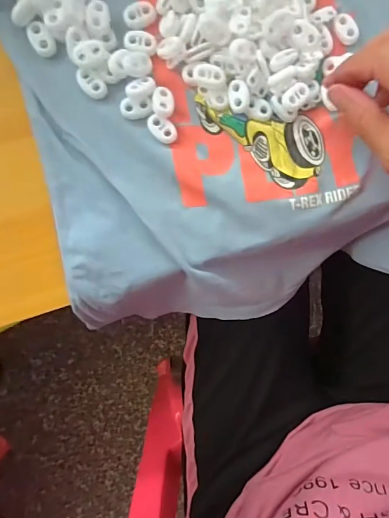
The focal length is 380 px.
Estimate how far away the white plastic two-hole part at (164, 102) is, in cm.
26.9
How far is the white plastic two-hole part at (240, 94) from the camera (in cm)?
27.3
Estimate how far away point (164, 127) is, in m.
0.270
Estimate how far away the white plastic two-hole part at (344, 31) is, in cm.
28.4
